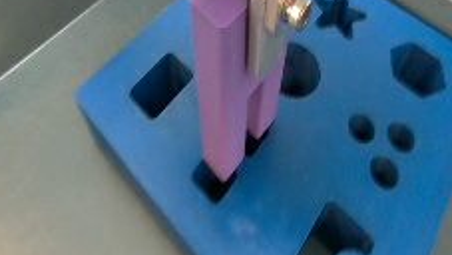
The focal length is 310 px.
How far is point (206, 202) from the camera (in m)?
0.190
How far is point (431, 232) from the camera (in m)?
0.182
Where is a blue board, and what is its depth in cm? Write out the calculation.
Position in the image: (321, 240)
Opposite edges: (190, 254), (451, 41)
Apparent size = √((451 - 190)² + (254 - 41)²) = 337 px
Actual size ≈ 23.9 cm
Distance = focal length · actual size / apparent size = 310 · 23.9 / 337 = 22.0 cm
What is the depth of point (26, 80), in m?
0.296
